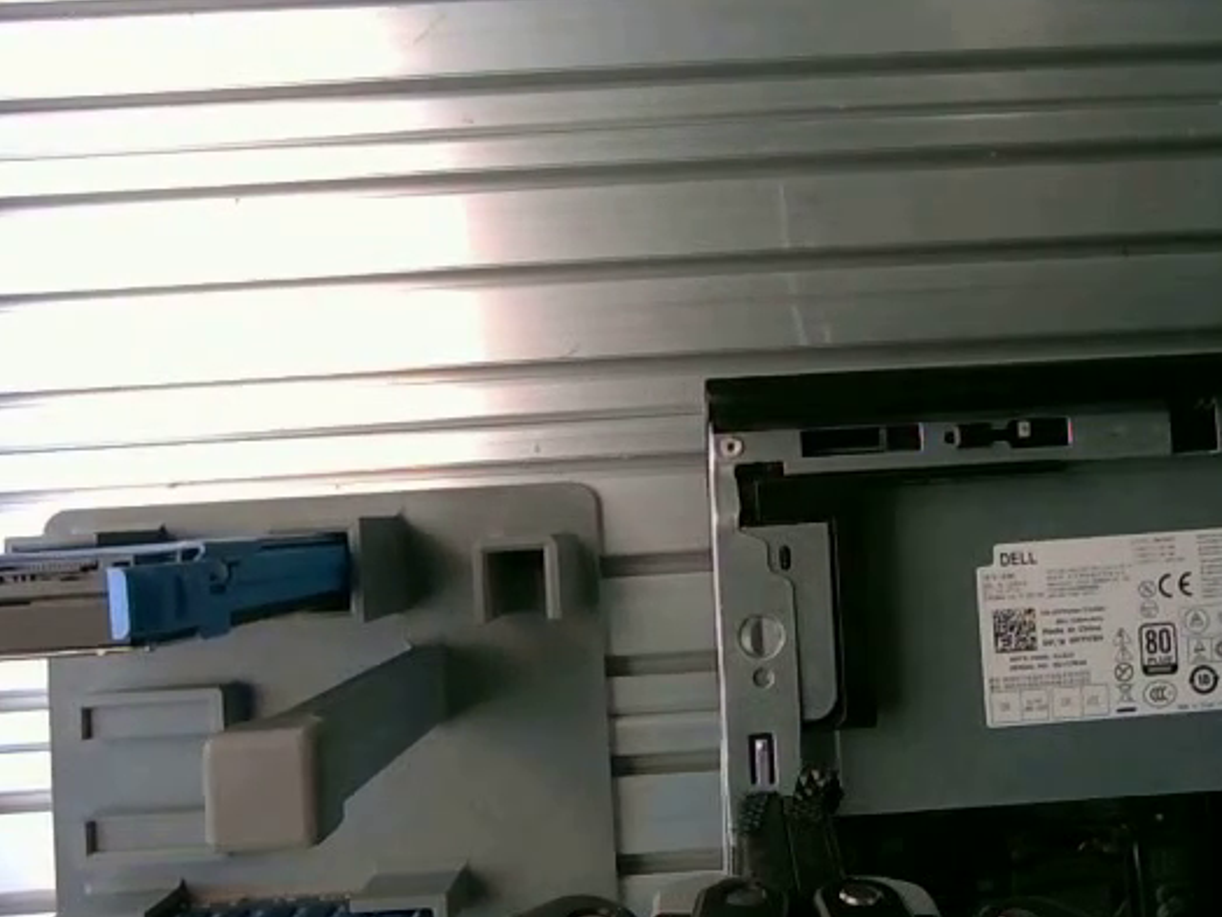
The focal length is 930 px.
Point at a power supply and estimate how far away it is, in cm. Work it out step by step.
Pixel: (1078, 649)
Edge pixels: (1087, 464), (1109, 797)
Apparent span = sqrt((1109 - 1087)^2 + (797 - 464)^2) = 334 px
Real span: about 7.8 cm
Distance from the camera = focal length * real span / apparent span = 930 * 7.8 / 334 = 21.7 cm
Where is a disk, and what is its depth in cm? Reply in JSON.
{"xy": [122, 596], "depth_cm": 20.3}
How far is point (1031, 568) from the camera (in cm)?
21.5
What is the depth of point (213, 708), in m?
0.347
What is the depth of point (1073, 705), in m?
0.214
